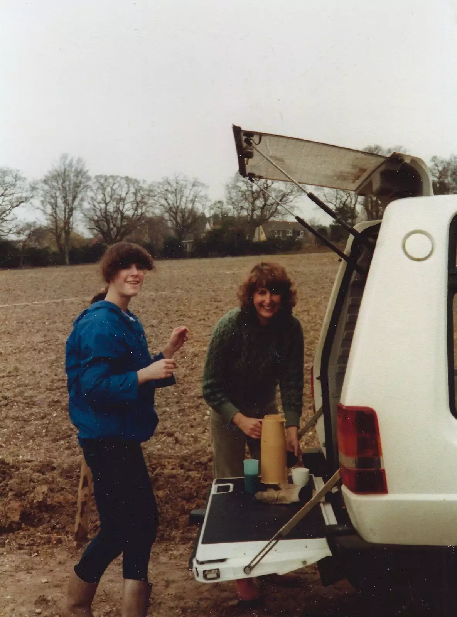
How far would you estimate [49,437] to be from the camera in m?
5.89

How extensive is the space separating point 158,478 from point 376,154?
10.8ft

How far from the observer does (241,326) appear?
298cm

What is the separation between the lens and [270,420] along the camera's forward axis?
2.84 metres

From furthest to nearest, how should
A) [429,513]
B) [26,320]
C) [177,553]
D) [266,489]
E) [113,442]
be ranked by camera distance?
[26,320] → [177,553] → [266,489] → [113,442] → [429,513]

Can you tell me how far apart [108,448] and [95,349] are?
43cm

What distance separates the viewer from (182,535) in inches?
155

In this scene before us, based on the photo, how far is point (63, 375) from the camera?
7922 millimetres

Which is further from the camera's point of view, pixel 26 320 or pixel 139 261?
pixel 26 320

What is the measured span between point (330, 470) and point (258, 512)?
423 mm

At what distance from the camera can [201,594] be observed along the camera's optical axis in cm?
311

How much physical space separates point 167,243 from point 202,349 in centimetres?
244

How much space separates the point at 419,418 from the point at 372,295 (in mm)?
428

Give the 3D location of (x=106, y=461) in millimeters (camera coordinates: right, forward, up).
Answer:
(-515, 2359, -646)

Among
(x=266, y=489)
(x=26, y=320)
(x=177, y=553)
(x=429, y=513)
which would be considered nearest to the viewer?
(x=429, y=513)

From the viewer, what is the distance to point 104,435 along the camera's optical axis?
235 cm

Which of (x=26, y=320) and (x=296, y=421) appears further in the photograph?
(x=26, y=320)

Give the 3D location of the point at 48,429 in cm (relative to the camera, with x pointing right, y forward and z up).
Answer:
(-195, 609, -131)

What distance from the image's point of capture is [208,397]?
9.84 feet

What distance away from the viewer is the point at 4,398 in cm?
703

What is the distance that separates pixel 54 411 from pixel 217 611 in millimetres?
4147

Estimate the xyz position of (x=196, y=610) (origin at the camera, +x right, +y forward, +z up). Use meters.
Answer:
(-0.17, 2.95, -1.59)

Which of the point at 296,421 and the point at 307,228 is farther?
the point at 296,421
